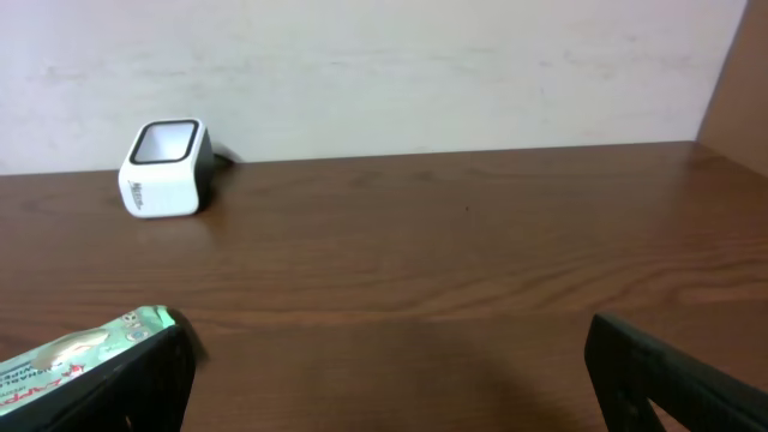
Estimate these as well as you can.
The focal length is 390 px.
Is the white barcode scanner's width under 30 centimetres?
Answer:
Yep
Give me the range from the camera to the snack packet. Measure in centimetres.
Answer:
24.7 centimetres
Measure the straight-line distance from the white barcode scanner seen at (166,169) to the snack packet seen at (36,372). Measure in centimetres.
Answer:
24.4 centimetres
